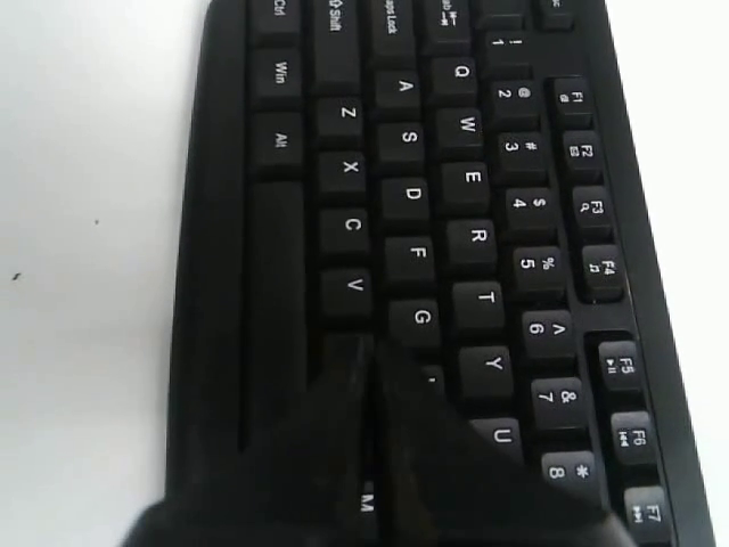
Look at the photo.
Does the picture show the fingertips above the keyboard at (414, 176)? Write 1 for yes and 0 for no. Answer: 0
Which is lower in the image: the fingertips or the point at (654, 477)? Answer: the point at (654, 477)
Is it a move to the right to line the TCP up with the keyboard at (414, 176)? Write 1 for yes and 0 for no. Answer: 1
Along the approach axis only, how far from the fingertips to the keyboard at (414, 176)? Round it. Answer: around 3 inches
